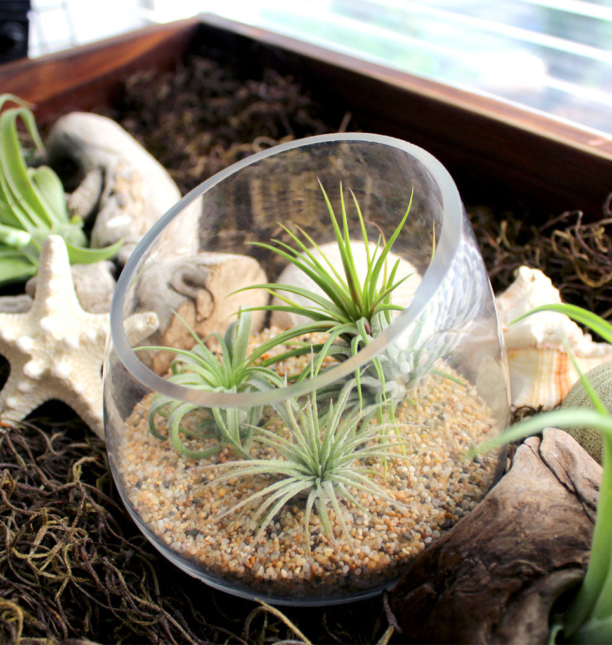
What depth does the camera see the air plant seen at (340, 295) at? about 344 mm
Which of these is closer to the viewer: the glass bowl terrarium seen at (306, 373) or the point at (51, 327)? the glass bowl terrarium seen at (306, 373)
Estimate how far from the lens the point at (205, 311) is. about 404 mm
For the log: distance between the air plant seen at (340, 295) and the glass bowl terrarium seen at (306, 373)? about 31 mm
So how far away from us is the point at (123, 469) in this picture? about 345 mm
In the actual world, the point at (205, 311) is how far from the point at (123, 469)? about 86 mm
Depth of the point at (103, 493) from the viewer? about 384 mm
